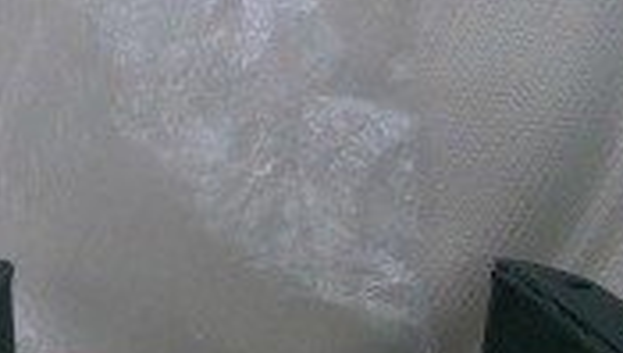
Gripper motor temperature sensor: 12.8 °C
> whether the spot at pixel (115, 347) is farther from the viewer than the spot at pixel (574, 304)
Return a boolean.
true
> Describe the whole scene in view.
A close, blurry view shows crinkled, translucent material that looks like plastic film, with pale greyish fabric-like material with a fine woven texture on the right. Dark gripper parts show at the lower left and lower right edges.
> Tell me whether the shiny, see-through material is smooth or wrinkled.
It is wrinkled, with many small creases catching the light.
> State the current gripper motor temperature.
12.8 °C
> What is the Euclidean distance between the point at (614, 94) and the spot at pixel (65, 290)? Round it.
around 4 inches
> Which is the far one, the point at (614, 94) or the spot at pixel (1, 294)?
the point at (614, 94)
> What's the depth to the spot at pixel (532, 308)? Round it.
around 4 inches
